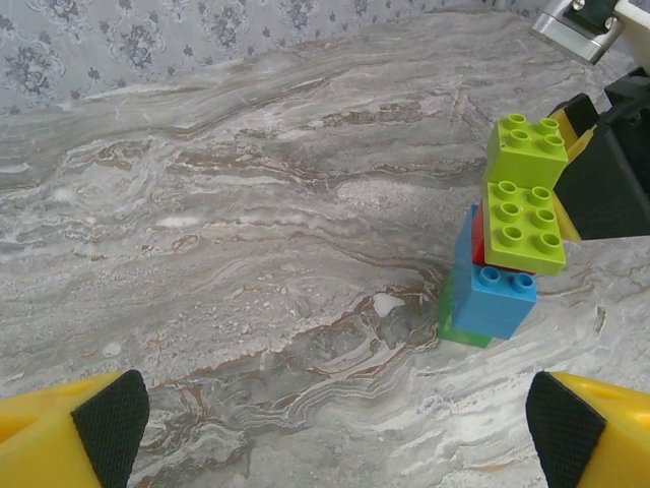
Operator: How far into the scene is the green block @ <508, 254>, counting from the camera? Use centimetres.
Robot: 17.5 cm
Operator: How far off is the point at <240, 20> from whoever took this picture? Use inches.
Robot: 20.6 in
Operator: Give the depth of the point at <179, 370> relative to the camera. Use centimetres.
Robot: 24.1 cm
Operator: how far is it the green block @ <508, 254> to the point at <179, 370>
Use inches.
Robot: 7.7 in
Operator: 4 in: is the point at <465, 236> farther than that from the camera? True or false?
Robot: True
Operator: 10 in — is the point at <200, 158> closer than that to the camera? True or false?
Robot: False
